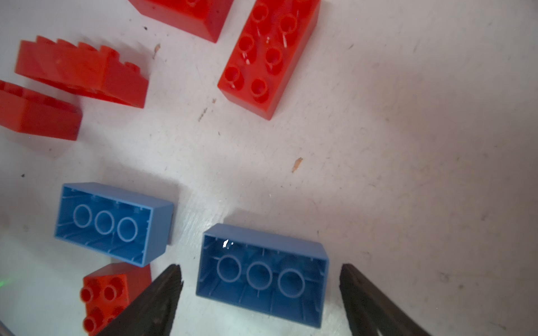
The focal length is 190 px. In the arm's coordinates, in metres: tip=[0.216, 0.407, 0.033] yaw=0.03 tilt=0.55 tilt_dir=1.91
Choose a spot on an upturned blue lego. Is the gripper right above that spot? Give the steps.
Upturned blue lego: pixel (262, 279)
Spot straight below the gripper: (258, 269)
Gap right in the image: about 0.002 m
Gap up in the image: about -0.005 m
Image right, in the arm's axes = (cos(yaw), sin(yaw)) = (cos(0.03), sin(0.03)) = (1.000, 0.030)
Image up, in the arm's axes = (-sin(yaw), cos(yaw)) = (-0.030, 1.000)
Move = gap right * image right + gap up * image up = 0.002 * (1.000, 0.030) + (-0.005) * (-0.030, 1.000) = (0.002, -0.005) m
Goal = tip + move = (0.216, 0.407) + (0.002, -0.005) = (0.218, 0.402) m
Length of the move = sqrt(0.002^2 + (-0.005)^2) = 0.005 m
Lined up (within 0.02 m)? 0.005 < 0.02, so yes
